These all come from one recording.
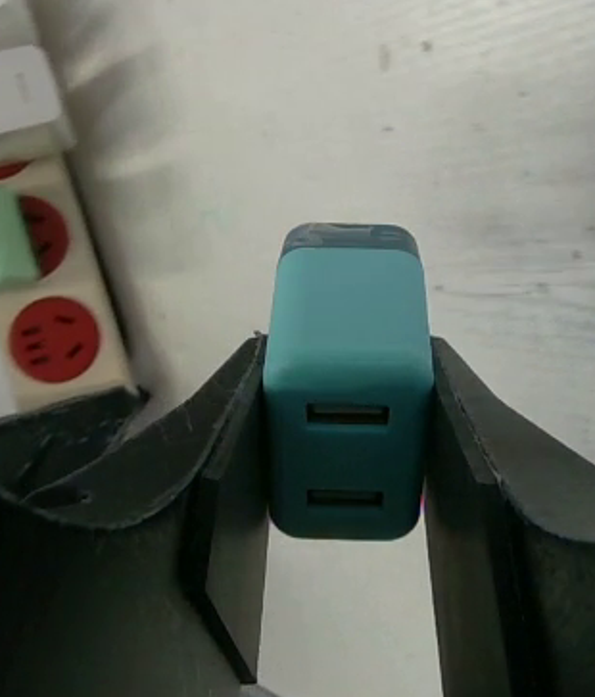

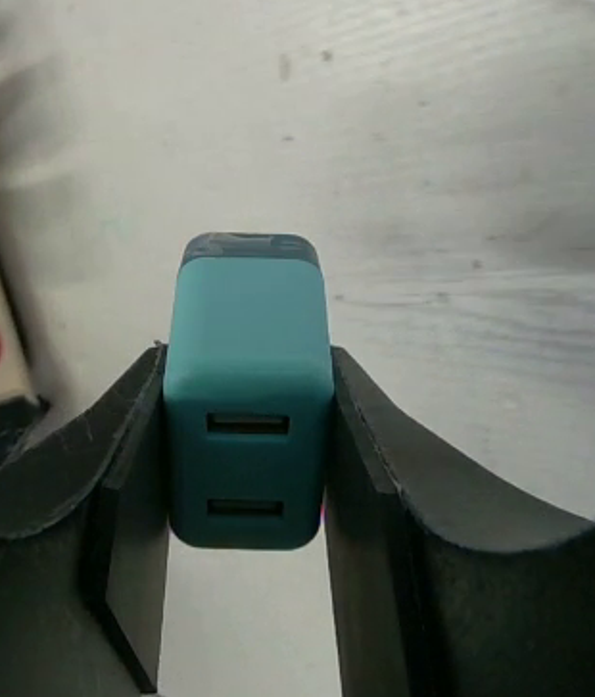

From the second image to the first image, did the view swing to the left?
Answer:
yes
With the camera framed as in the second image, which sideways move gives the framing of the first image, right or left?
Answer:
left
